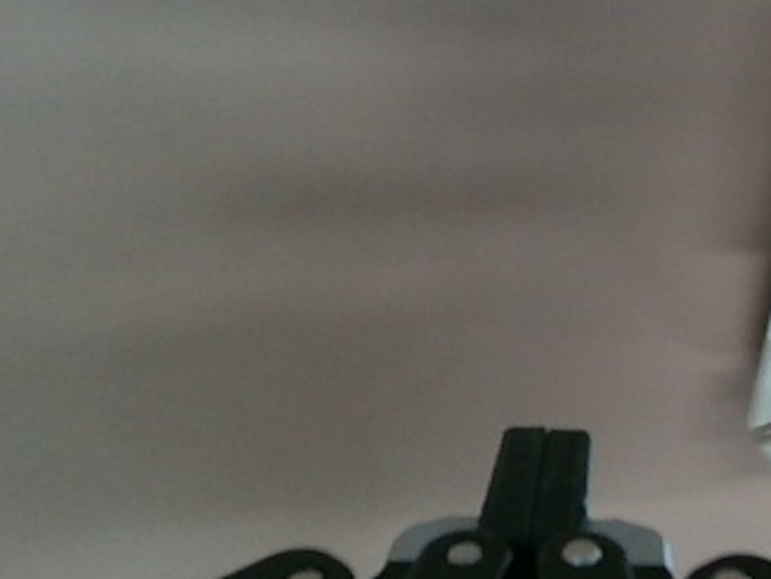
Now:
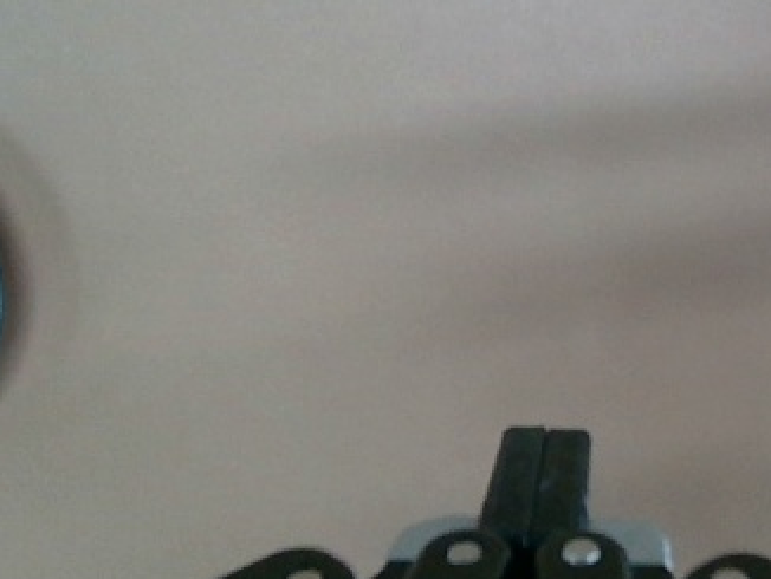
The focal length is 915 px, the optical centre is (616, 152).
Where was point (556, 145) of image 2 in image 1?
[49, 15]
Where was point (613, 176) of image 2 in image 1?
[124, 65]
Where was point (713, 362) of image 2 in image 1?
[231, 293]
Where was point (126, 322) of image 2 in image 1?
out of view
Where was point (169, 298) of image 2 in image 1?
out of view
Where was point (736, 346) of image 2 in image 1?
[262, 278]
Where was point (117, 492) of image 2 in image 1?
out of view
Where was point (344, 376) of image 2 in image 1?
out of view
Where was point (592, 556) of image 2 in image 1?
on the gripper
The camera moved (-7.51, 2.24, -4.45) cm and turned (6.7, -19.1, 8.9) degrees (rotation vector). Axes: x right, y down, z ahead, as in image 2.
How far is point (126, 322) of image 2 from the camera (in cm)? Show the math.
Same point in image 1: out of view, so can't triangulate
Estimated depth ~ 51.9 cm
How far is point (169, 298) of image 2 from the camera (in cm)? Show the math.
Same point in image 1: out of view, so can't triangulate
Estimated depth ~ 51.7 cm
